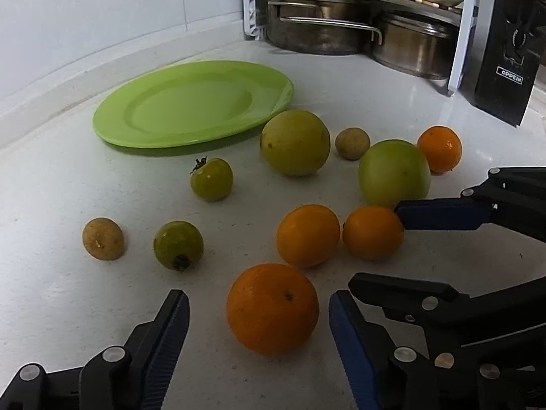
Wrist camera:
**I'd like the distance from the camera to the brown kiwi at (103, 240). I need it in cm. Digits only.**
17

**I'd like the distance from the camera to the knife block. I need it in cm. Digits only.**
31

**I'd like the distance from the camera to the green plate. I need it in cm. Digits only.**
32

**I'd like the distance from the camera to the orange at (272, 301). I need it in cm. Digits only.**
12

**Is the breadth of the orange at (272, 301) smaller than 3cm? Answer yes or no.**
No.

